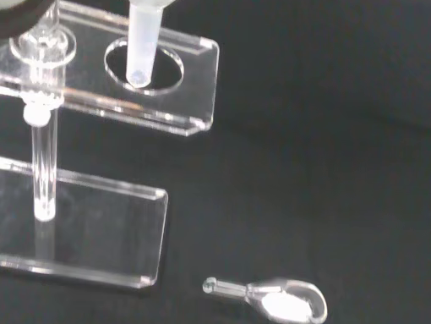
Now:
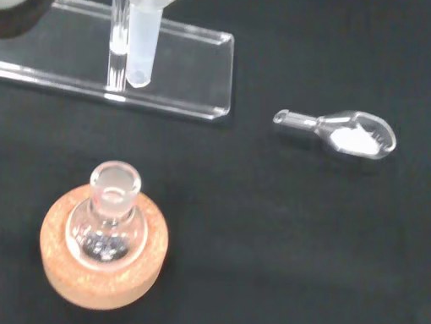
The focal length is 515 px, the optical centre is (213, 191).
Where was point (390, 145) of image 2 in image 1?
[321, 313]
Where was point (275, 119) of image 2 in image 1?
[205, 288]
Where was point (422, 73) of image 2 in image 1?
[357, 221]
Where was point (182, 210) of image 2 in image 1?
out of view
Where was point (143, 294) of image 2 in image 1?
out of view
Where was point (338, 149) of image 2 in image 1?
[269, 317]
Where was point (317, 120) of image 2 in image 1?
[246, 288]
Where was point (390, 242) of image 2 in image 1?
out of view
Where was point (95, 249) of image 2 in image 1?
out of view
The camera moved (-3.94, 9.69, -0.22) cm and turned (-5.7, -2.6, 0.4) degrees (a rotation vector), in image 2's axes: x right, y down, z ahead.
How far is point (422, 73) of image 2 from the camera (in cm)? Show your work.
Same point in image 1: (357, 221)
Lens distortion: small
Without the rotation = (357, 221) rotated by (5.7, 2.6, -0.4) degrees = (382, 169)
Parallax in y = 169 - 73 = 96 px
Pixels from centre = 169 - 191 = -22 px
Depth = (focal length * move down - pixels from centre * move ahead) / parallax = (515 * 9.69 - (-22) * (-0.22)) / 96 = (4990.35 - 4.84) / 96 = 4985.51 / 96 = 51.9 cm
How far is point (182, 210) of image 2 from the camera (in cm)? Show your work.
Same point in image 1: out of view, so can't triangulate
Depth by eye ~ 38.1 cm
